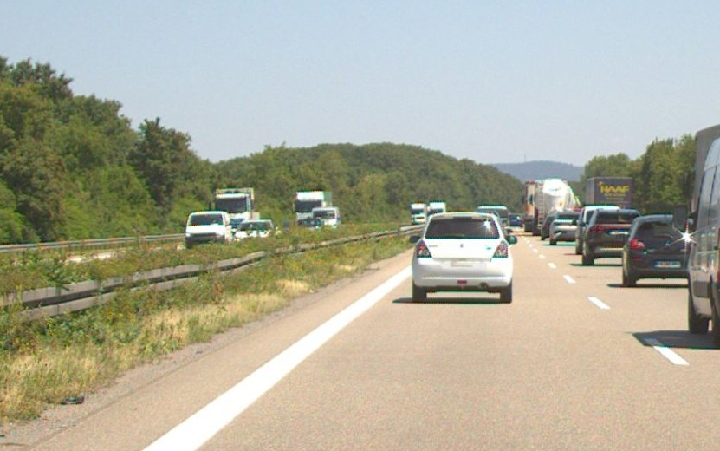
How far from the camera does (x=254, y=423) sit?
2093 cm

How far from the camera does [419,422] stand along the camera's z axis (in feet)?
69.5

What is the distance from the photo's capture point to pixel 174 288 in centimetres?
3864

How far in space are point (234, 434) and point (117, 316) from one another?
11062 millimetres

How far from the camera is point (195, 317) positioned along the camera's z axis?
3789cm

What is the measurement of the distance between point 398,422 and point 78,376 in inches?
182

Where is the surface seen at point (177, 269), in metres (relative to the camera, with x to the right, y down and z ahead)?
(-2.39, 0.56, 39.03)

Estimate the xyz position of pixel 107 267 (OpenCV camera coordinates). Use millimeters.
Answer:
(-2850, 469, 33793)

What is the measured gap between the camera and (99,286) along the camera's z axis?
31.1 meters

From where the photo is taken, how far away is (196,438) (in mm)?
19930

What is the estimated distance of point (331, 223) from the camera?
73.0 metres

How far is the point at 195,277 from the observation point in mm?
41477

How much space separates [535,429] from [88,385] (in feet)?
17.2

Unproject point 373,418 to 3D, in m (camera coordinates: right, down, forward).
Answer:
(0.10, 1.41, 21.84)

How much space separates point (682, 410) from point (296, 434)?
3.91 meters

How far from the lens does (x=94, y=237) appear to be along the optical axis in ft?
117
